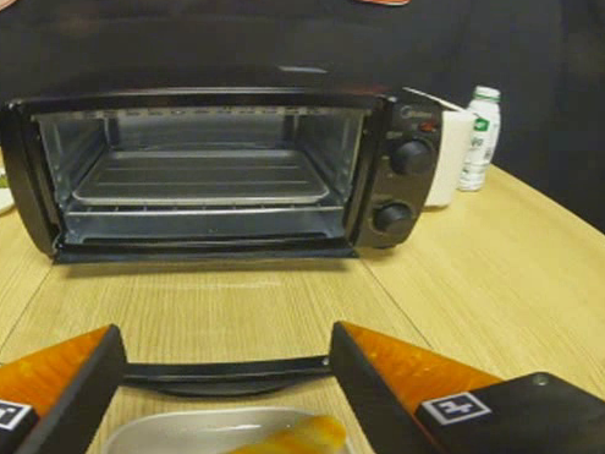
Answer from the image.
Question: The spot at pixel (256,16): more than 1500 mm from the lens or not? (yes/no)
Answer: No.

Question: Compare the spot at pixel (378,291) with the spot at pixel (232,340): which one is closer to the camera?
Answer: The spot at pixel (232,340).

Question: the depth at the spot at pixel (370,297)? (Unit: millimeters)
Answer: Around 363 mm.

